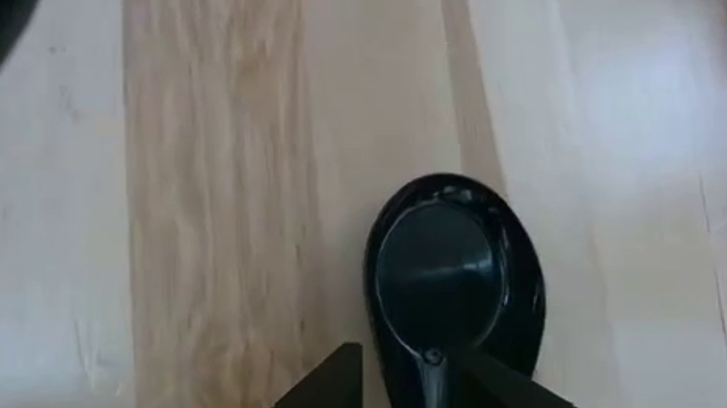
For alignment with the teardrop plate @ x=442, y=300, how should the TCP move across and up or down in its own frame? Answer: 0.9 cm to the right / 0.8 cm up.
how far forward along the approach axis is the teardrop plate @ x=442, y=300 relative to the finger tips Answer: Roughly 2.1 cm.
